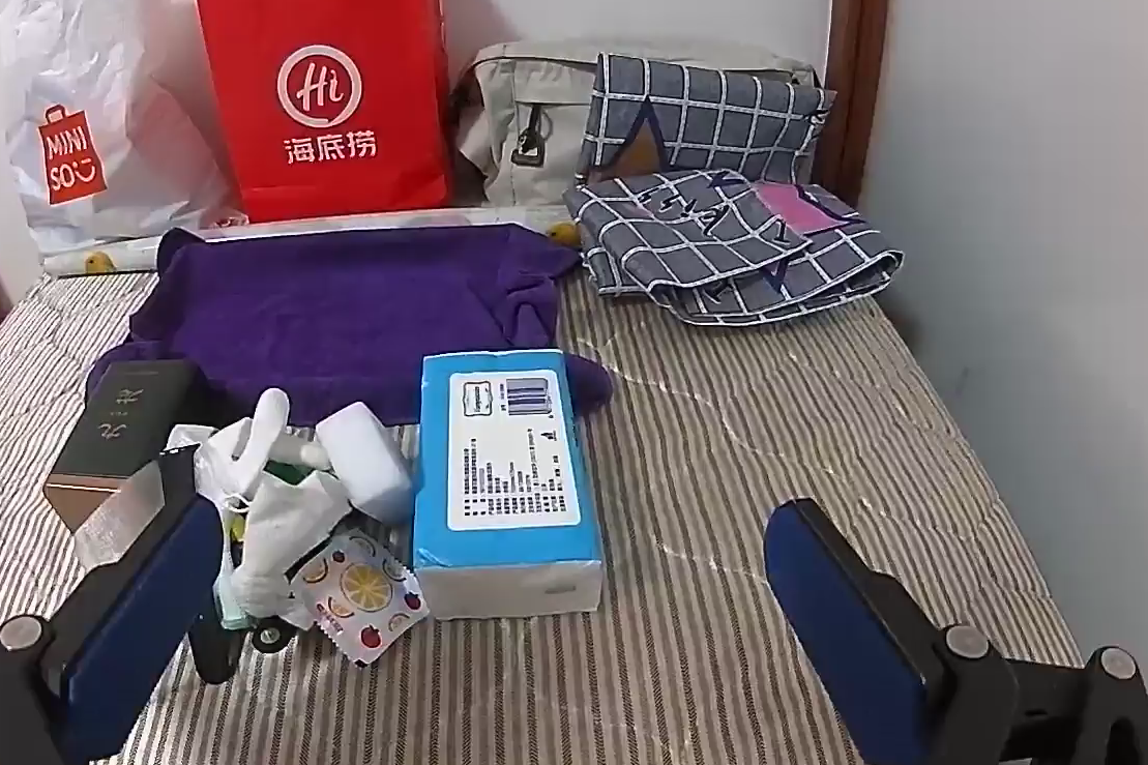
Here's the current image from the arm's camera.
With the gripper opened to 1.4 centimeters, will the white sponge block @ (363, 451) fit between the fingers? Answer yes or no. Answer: No
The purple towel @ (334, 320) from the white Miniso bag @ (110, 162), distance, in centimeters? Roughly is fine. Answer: 30 centimeters
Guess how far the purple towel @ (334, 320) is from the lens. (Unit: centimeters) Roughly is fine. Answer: 52 centimeters
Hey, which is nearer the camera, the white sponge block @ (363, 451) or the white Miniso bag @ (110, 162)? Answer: The white sponge block
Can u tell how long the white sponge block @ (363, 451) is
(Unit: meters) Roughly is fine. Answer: 0.07 meters
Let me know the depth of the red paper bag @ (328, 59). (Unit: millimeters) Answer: 557 millimeters
